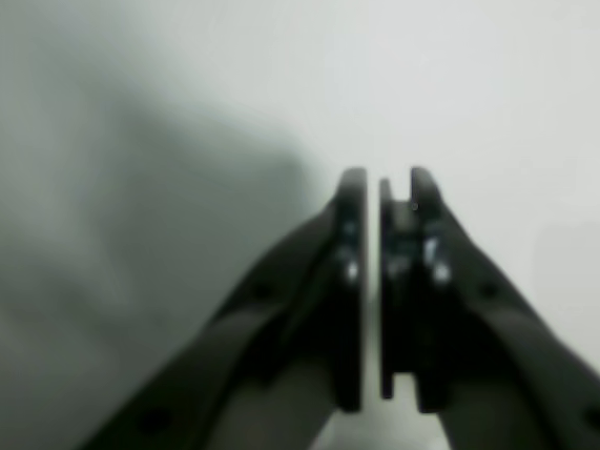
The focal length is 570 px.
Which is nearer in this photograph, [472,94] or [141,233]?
[472,94]

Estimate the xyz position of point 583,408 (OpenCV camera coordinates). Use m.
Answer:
(0.031, 0.020, 0.060)

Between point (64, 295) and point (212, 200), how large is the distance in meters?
0.10

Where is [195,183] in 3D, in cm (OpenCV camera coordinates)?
(-3.8, -1.6, 22.1)

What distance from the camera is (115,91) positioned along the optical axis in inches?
9.35

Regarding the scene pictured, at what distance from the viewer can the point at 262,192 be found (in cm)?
20.4

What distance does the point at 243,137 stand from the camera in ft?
0.68

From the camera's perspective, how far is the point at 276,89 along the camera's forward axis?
195 mm

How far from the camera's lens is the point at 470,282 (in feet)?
0.27

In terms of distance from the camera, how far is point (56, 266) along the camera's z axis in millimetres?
276

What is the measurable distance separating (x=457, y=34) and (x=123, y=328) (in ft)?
0.60

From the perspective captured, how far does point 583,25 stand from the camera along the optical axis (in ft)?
0.46

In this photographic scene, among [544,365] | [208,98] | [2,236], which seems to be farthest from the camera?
[2,236]

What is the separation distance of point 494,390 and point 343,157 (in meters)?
0.12

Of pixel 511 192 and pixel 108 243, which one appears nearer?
pixel 511 192

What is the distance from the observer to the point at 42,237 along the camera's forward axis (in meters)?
0.28

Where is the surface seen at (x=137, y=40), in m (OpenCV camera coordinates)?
(-0.061, -0.070, 0.227)

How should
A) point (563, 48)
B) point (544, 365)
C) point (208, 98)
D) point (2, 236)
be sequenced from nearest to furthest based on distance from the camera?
point (544, 365) → point (563, 48) → point (208, 98) → point (2, 236)

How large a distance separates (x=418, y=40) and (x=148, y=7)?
0.11 metres

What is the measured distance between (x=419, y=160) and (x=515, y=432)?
0.11m

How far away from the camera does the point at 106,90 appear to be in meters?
0.24

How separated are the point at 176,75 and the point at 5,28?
0.332ft

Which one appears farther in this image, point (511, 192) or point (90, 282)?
point (90, 282)
